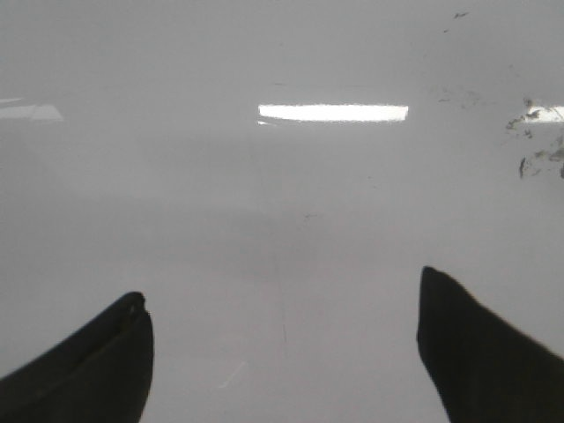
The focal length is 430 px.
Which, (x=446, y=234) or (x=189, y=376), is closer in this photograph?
(x=446, y=234)

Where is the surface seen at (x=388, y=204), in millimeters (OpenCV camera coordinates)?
(84, 2, 334)

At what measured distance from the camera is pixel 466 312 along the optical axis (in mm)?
95

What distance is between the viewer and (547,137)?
1.057ft

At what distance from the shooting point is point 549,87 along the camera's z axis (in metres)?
0.317

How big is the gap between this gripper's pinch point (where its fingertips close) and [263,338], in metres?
0.255

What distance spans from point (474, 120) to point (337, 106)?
0.101 m

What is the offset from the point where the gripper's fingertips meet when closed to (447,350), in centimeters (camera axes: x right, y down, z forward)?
(3.5, 0.2, -1.8)

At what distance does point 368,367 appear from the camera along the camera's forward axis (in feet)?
1.175

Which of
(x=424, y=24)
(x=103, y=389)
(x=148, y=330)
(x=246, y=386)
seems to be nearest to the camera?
(x=103, y=389)

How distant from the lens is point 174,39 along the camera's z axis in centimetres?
32.1

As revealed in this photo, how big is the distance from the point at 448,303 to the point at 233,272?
262mm

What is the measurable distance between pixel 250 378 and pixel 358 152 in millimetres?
206

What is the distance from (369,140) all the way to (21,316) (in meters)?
0.317

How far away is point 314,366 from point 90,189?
22.9cm

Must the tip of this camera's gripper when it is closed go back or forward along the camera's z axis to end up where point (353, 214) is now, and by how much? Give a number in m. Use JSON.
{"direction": "forward", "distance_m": 0.220}

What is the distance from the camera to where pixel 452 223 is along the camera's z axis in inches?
13.17

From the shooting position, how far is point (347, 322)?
35.2 centimetres

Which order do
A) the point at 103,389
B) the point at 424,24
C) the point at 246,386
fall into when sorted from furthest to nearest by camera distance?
1. the point at 246,386
2. the point at 424,24
3. the point at 103,389

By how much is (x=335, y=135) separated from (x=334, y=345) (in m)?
0.170

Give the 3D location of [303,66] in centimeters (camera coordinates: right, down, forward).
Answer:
(1.8, -9.9, 32.1)

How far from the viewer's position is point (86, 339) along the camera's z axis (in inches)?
3.45

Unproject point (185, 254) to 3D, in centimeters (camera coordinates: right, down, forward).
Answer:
(-7.5, 4.2, 34.7)

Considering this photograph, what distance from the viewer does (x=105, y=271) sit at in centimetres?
35.3

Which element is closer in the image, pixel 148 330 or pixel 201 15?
pixel 148 330

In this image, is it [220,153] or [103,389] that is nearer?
[103,389]

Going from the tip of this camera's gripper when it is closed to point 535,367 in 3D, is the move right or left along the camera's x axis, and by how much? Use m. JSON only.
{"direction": "right", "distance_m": 0.041}
